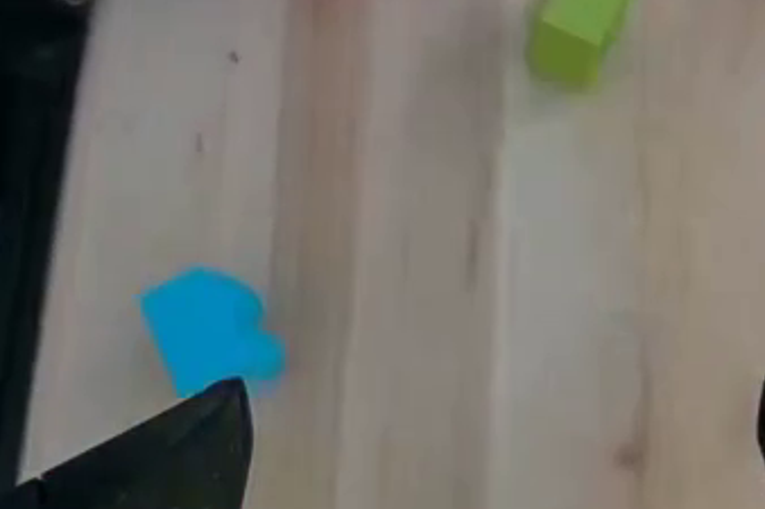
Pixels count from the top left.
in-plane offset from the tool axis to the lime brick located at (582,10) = 2.5 cm right; 5.8 cm up
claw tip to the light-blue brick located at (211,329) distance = 11.6 cm
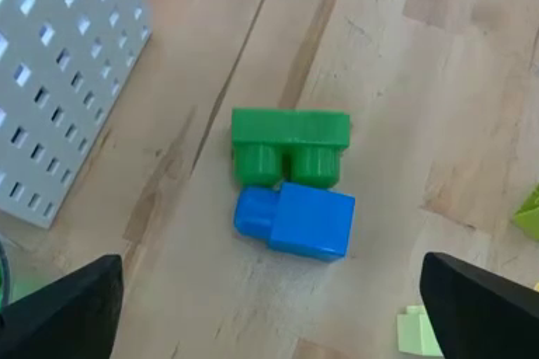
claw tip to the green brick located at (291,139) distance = 14.0 cm
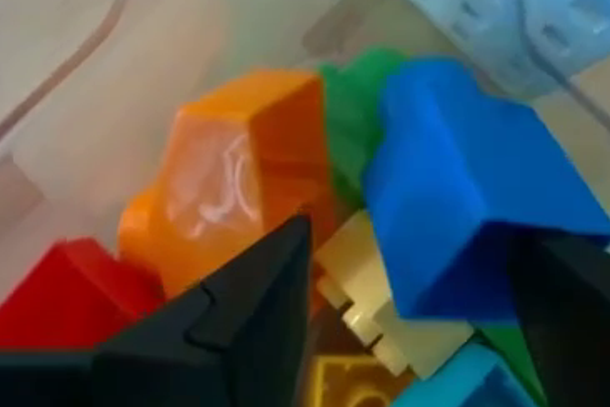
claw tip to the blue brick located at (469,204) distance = 1.9 cm
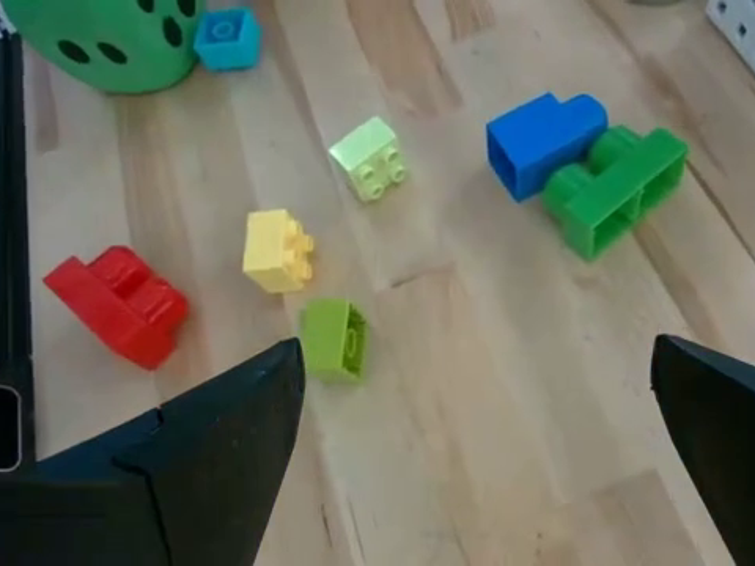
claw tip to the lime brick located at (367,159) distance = 17.5 cm
